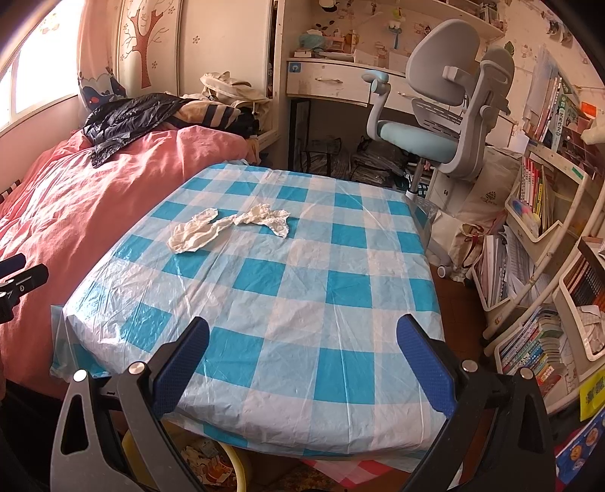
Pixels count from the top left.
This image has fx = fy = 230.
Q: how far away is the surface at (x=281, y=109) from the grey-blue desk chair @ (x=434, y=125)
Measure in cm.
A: approx. 75.6 centimeters
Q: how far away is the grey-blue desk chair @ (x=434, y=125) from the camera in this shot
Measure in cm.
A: approx. 55.7 centimeters
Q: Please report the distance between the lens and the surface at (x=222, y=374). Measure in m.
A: approx. 0.186 meters
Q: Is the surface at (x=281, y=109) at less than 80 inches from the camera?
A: yes
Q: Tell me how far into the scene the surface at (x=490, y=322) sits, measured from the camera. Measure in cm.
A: approx. 61.7 centimeters
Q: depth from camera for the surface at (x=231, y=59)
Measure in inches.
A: approx. 33.8 inches
